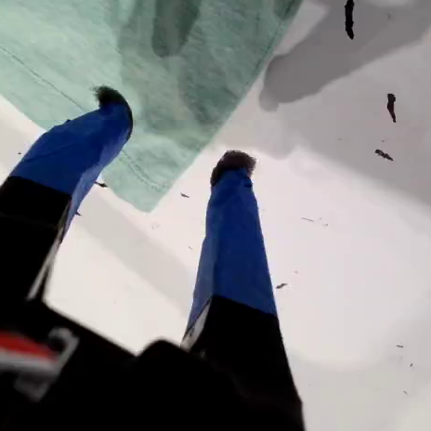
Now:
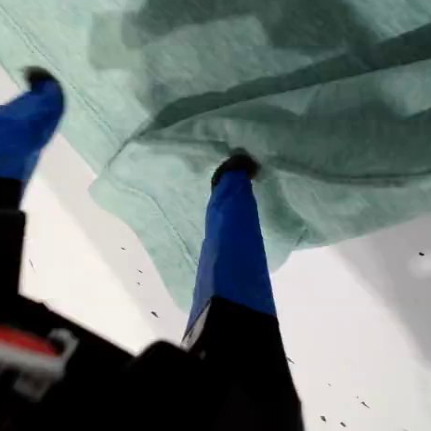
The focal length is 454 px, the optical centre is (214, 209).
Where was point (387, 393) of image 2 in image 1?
[285, 192]
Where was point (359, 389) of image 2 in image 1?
[264, 204]
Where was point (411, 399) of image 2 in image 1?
[306, 187]
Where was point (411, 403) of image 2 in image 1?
[309, 191]
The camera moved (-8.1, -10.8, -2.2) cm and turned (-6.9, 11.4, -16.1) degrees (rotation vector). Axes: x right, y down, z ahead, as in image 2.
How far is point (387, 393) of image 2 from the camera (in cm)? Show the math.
Match in image 1: (285, 192)
Lens distortion: small
Without the rotation = (285, 192) rotated by (6.9, -11.4, 16.1) degrees = (205, 146)
Shift in y = 146 - 393 = -247 px
Pixels from centre = 146 - 209 = -63 px
Depth = (focal length * move down - pixels from centre * move ahead) / shift = (454 * (-10.8) - (-63) * (-2.2)) / (-247) = (-4903.2 - 138.6) / (-247) = -5041.8 / (-247) = 20.4 cm
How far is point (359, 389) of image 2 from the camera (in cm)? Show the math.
Match in image 1: (264, 204)
Lens distortion: small
Without the rotation = (264, 204) rotated by (6.9, -11.4, 16.1) degrees = (182, 151)
Shift in y = 151 - 389 = -238 px
Pixels from centre = 151 - 209 = -58 px
Depth = (focal length * move down - pixels from centre * move ahead) / shift = (454 * (-10.8) - (-58) * (-2.2)) / (-238) = (-4903.2 - 127.6) / (-238) = -5030.8 / (-238) = 21.1 cm
